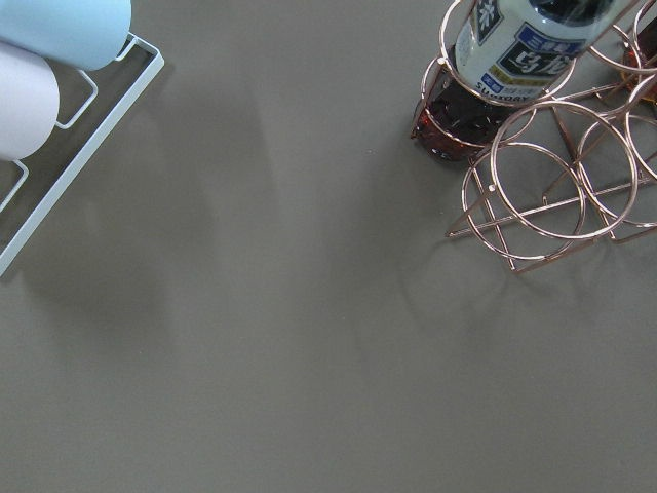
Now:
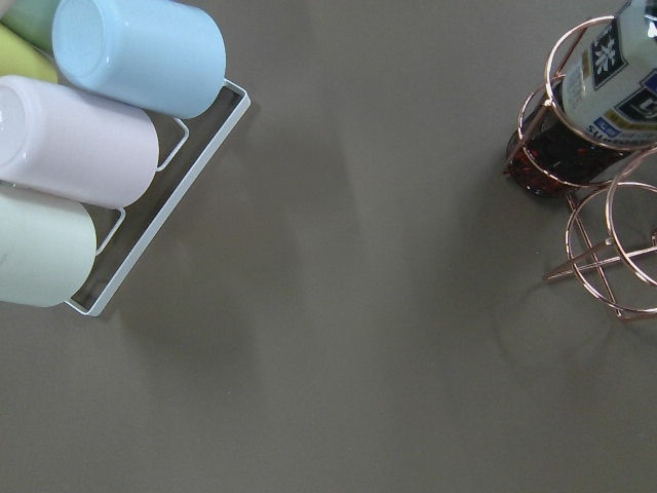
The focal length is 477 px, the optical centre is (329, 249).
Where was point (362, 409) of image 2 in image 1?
[275, 363]
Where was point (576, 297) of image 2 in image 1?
[475, 252]
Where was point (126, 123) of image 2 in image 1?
[22, 68]
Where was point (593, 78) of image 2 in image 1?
[478, 34]
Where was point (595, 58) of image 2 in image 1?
[480, 15]
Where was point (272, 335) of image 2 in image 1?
[185, 294]
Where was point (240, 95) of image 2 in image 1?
[153, 53]
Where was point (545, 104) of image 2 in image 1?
[439, 62]
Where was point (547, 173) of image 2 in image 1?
[448, 133]
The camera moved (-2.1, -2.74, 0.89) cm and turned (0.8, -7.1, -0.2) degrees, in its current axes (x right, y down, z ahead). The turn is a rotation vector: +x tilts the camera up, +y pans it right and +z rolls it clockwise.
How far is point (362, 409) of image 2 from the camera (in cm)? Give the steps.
Match in image 1: (275, 363)
Lens distortion: small
Corrected for the turn = (275, 363) rotated by (-0.8, 7.1, 0.2) degrees = (334, 369)
Disparity in y = 369 - 409 = -40 px
Pixels from centre = 369 - 249 = 120 px
Depth = (focal length × move down - pixels from centre × move ahead) / disparity = (477 × (-2.74) - 120 × 0.89) / (-40) = (-1306.98 - 106.8) / (-40) = -1413.78 / (-40) = 35.3 cm
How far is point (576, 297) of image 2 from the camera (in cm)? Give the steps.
Match in image 1: (475, 252)
Lens distortion: small
Corrected for the turn = (475, 252) rotated by (-0.8, 7.1, 0.2) degrees = (543, 260)
Disparity in y = 260 - 297 = -37 px
Pixels from centre = 260 - 249 = 11 px
Depth = (focal length × move down - pixels from centre × move ahead) / disparity = (477 × (-2.74) - 11 × 0.89) / (-37) = (-1306.98 - 9.79) / (-37) = -1316.77 / (-37) = 35.6 cm
